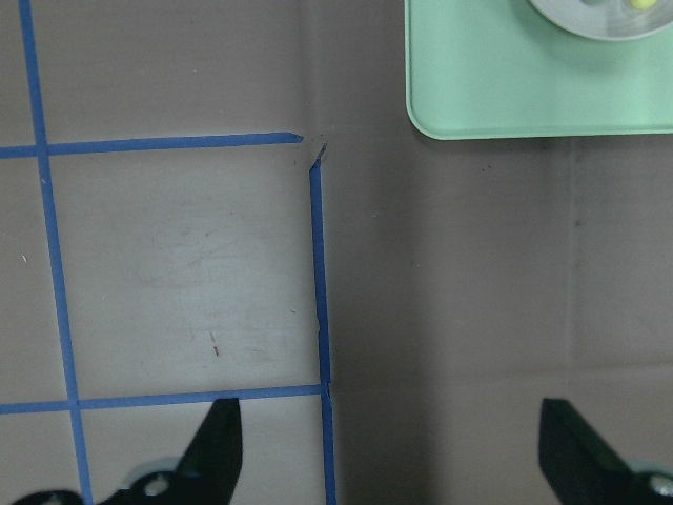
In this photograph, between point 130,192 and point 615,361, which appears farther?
point 615,361

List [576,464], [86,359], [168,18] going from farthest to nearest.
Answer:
[86,359] → [168,18] → [576,464]

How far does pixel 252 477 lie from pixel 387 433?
0.141 metres

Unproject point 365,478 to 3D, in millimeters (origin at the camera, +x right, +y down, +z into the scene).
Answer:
(20, 228, 495)

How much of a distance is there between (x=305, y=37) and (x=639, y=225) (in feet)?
1.173

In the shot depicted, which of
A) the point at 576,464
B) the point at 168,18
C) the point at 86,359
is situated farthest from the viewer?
the point at 86,359

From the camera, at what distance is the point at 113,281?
0.455 meters

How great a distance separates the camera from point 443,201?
0.457 meters

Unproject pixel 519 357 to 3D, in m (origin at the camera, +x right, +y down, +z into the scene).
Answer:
(0.172, 0.103, 0.483)

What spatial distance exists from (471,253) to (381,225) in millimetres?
90

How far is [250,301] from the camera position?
0.463 m

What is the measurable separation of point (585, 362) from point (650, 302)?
0.086 metres

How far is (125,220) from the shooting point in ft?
1.466

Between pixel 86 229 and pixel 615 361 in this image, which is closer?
pixel 86 229

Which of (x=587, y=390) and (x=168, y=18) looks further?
(x=587, y=390)

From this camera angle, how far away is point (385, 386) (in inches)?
18.98

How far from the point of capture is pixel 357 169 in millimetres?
449

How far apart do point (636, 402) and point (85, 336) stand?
0.545 m

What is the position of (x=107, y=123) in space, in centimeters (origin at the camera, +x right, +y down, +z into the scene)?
(-21.0, -11.4, 43.3)

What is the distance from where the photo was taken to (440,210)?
45.8cm

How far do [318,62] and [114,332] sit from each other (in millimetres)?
312

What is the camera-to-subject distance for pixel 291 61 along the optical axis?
1.418ft

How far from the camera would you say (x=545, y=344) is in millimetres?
482
